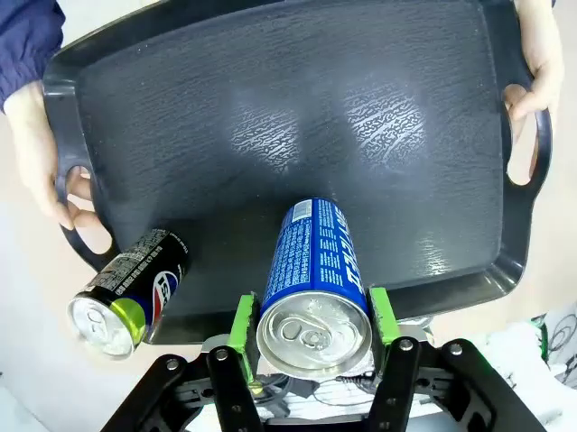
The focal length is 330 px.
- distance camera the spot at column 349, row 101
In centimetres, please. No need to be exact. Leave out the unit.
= 24
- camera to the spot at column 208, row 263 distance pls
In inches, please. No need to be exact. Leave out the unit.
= 12
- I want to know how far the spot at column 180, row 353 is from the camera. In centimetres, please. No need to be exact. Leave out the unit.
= 55
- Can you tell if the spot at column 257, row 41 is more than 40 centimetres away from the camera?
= no
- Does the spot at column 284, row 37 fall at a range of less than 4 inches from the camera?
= no
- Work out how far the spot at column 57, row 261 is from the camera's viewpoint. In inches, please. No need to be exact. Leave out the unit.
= 20
